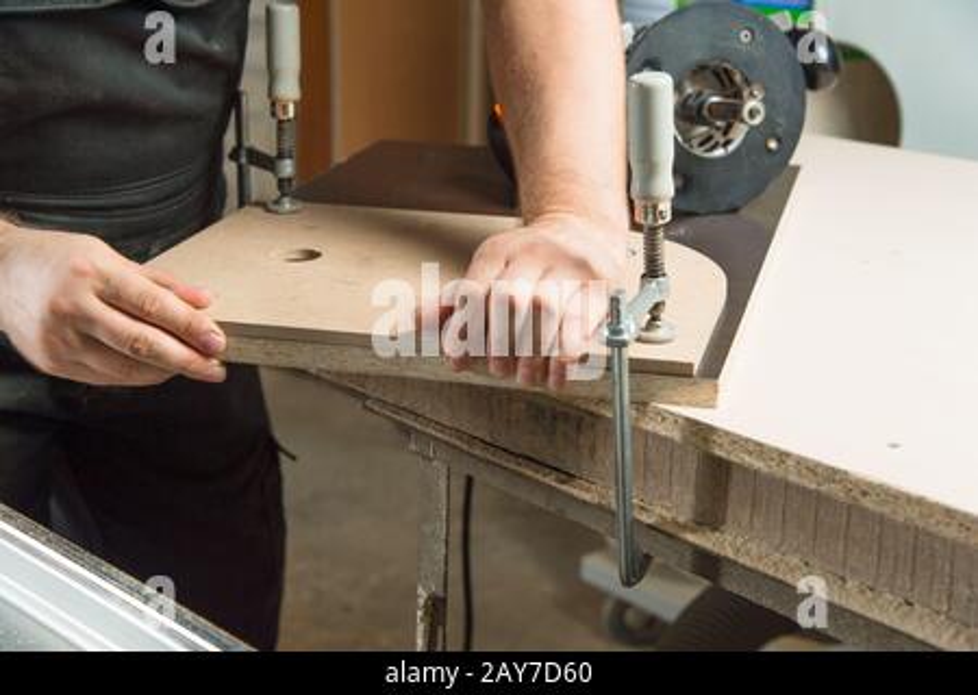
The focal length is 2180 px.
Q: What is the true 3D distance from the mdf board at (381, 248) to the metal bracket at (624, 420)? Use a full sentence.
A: In the real scene, the mdf board at (381, 248) and the metal bracket at (624, 420) are separated by 0.35 m, point to point.
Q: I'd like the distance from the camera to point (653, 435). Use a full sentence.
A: The distance between the camera and point (653, 435) comes out to 1.58 m.
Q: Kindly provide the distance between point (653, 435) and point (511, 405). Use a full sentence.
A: Taking depth into account, point (653, 435) and point (511, 405) are 0.13 m apart.
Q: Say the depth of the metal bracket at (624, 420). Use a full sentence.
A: From where the picture was taken, the metal bracket at (624, 420) is about 1.51 m away.
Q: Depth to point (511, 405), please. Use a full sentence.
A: In this image, the depth of point (511, 405) is roughly 1.65 m.
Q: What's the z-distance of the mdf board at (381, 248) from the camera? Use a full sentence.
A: The estimated depth of the mdf board at (381, 248) from the camera is 1.78 m.
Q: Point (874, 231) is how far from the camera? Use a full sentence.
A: The depth of point (874, 231) is 1.92 m.
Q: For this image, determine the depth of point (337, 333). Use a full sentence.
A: Looking through the camera, point (337, 333) is about 1.61 m away.
